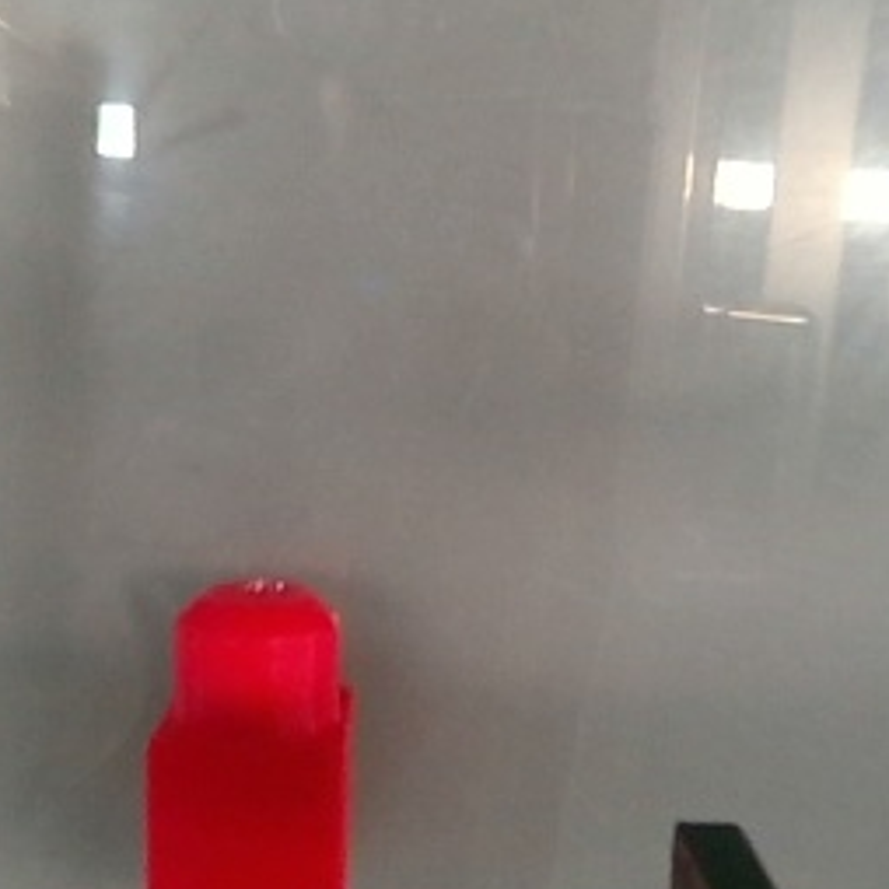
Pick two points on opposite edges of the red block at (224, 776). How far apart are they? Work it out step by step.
Actual size ≈ 3.0 cm
Opposite edges: (148, 775), (347, 780)
Size in pixels = √((347 − 148)² + (780 − 775)²) = 199 px
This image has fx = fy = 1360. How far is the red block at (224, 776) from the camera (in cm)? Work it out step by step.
Distance from the camera = focal length × actual size / size in pixels = 1360 × 3.0 / 199 = 20.5 cm
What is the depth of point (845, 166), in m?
0.230
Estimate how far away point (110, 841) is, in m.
0.247
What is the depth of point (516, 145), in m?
0.231
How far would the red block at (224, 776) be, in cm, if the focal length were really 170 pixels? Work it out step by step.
Distance from the camera = focal length × actual size / size in pixels = 170 × 3.0 / 199 = 2.6 cm
